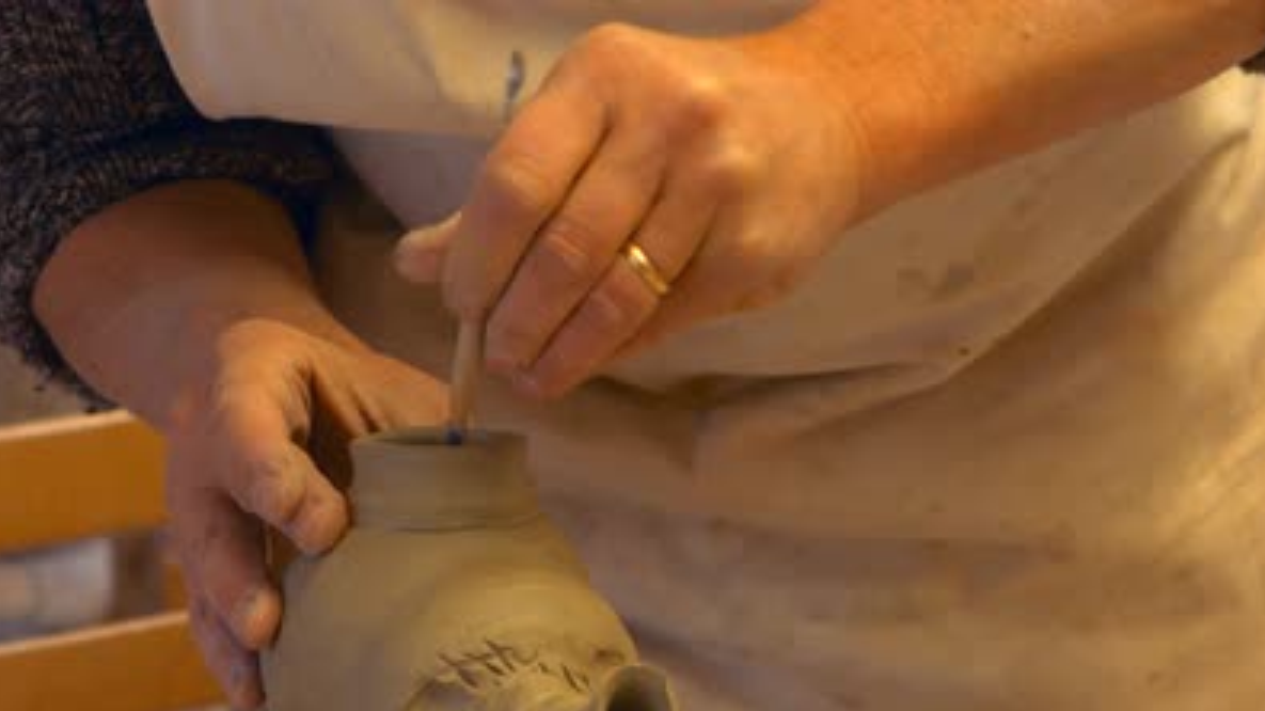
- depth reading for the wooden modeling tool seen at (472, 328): 1.68m
